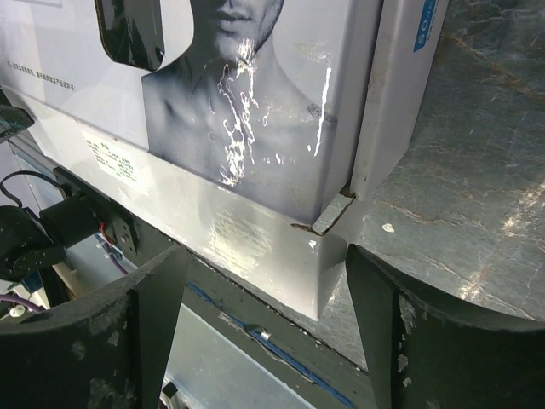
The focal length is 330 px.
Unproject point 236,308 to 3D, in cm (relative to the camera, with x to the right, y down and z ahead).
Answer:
(-3.8, 11.4, 37.0)

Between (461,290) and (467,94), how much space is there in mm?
111

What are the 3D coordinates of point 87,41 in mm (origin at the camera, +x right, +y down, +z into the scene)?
(-81, -73, 146)

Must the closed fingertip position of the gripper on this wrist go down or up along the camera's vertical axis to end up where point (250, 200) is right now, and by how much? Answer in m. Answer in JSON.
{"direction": "up", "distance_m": 0.022}

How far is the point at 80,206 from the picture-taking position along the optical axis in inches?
18.18

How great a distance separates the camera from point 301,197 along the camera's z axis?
0.107 metres

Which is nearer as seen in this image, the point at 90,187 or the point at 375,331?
the point at 375,331

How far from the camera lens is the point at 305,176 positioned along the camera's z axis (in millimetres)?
104

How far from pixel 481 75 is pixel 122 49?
0.482ft

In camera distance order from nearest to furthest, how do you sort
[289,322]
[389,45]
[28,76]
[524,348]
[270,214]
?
1. [524,348]
2. [389,45]
3. [270,214]
4. [28,76]
5. [289,322]

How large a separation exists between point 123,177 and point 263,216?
10.2cm

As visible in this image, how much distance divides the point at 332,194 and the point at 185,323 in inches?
17.54

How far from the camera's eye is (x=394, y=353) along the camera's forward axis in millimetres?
93

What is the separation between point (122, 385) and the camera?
8.4cm

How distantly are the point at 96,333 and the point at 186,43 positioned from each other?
0.090 metres

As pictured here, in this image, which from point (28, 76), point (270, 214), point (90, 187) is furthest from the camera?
point (90, 187)

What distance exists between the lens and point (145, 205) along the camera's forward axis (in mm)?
181

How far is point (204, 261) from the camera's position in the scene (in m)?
0.366

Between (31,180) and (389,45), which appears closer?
(389,45)

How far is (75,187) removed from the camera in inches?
19.50

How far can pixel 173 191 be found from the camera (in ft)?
0.496

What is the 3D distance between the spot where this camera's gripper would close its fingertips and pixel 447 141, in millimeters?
99

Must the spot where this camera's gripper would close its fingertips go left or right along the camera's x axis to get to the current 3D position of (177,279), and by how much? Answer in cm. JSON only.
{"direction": "left", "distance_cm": 3.6}

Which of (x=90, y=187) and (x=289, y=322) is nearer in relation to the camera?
(x=289, y=322)

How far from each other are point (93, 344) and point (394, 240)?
173 mm

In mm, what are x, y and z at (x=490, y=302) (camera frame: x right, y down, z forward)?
(121, 53, 181)

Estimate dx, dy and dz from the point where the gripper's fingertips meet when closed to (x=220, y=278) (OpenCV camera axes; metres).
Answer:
(-0.053, 0.058, 0.213)
